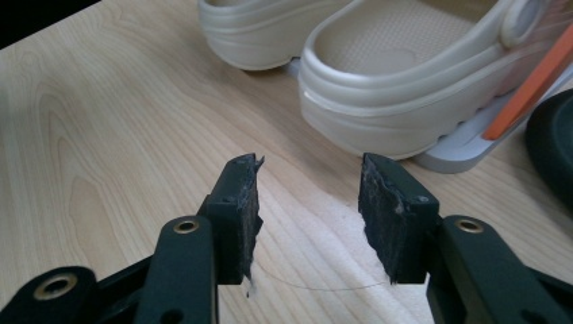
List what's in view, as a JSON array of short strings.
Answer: ["two off-white clogs", "black gripper jaws", "light wood-grain surface", "flat grey piece under a clog", "orange strip", "dark rounded object at the right edge"]
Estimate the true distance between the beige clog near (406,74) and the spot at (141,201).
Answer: About 18.0 centimetres
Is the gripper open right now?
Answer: Yes, there's a clear gap between the two jaws.
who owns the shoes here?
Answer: Can't tell from the photo, nothing in it shows who owns them.
